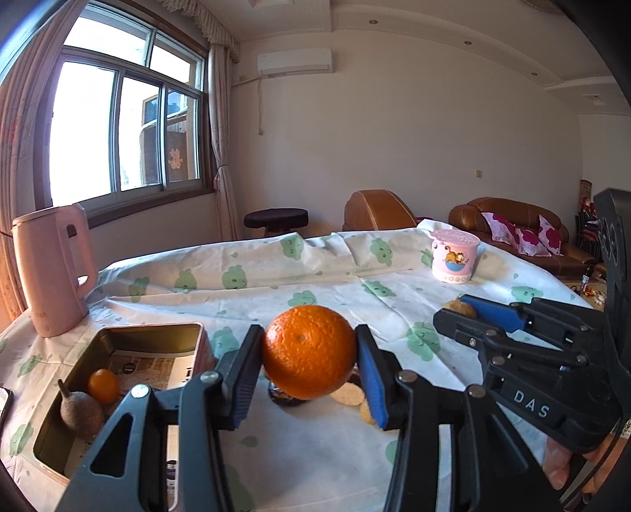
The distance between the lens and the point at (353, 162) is 2.3 m.
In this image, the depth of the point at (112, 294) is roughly 0.3 m.
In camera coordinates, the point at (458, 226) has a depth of 2.1 m.
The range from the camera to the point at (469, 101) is 1.8 m.
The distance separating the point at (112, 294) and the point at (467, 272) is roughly 0.7 m.
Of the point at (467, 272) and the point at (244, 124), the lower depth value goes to the point at (467, 272).
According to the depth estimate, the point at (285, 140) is 2.3 m from the camera.
